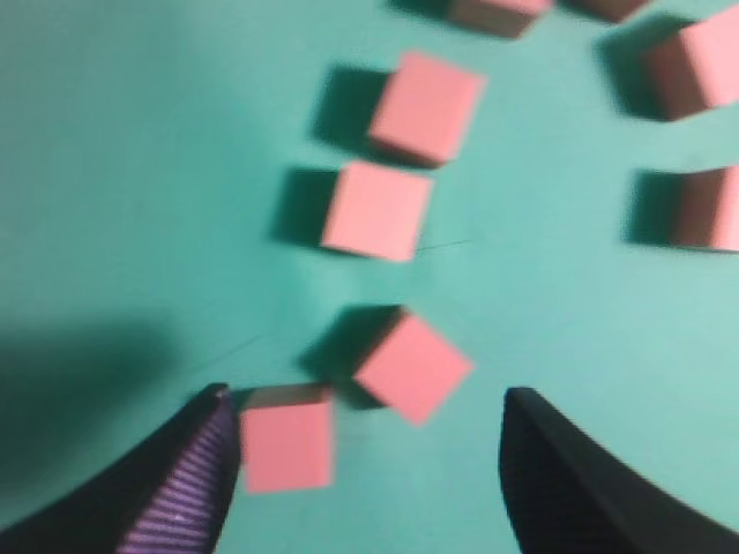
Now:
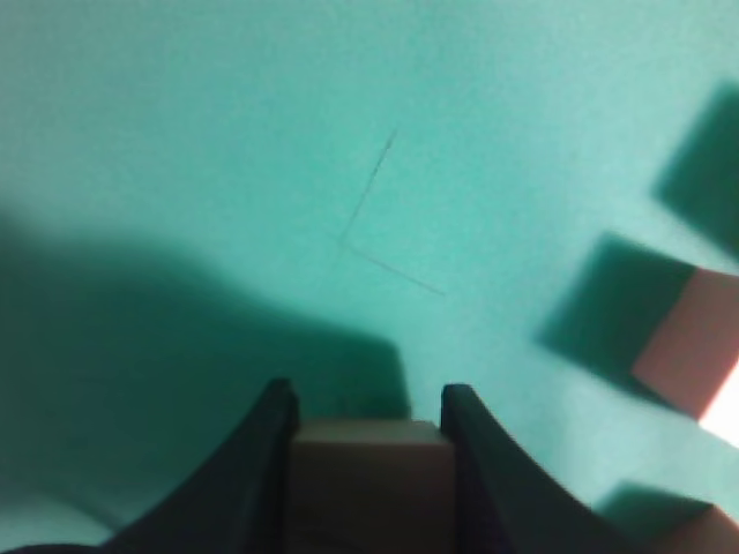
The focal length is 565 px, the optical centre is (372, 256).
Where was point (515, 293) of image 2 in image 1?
[263, 202]
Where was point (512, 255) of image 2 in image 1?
[254, 180]
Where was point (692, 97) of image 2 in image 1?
[329, 62]
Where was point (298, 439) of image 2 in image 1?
on the gripper
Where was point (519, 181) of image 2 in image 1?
[245, 136]
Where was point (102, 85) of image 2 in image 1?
out of view
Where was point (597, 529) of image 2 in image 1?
on the gripper
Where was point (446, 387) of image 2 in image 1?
on the gripper
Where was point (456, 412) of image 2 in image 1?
on the gripper
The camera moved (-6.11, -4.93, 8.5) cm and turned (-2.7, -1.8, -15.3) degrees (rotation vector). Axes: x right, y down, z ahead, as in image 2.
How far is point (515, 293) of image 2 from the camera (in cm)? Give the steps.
Match in image 1: (263, 202)
Lens distortion: small
Corrected for the turn = (263, 202) rotated by (2.7, 1.8, 15.3) degrees = (302, 151)
Parallax in x = 302 − 515 = -213 px
Pixels from centre = 302 − 372 = -70 px
Depth = (focal length × move right − pixels from centre × move ahead) / parallax = (565 × (-6.11) − (-70) × 8.5) / (-213) = (-3452.15 − (-595)) / (-213) = -2857.15 / (-213) = 13.4 cm
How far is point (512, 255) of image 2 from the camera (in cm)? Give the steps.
Match in image 1: (254, 180)
Lens distortion: small
Corrected for the turn = (254, 180) rotated by (2.7, 1.8, 15.3) degrees = (299, 127)
Parallax in x = 299 − 512 = -213 px
Pixels from centre = 299 − 372 = -73 px
Depth = (focal length × move right − pixels from centre × move ahead) / parallax = (565 × (-6.11) − (-73) × 8.5) / (-213) = (-3452.15 − (-620.5)) / (-213) = -2831.65 / (-213) = 13.3 cm
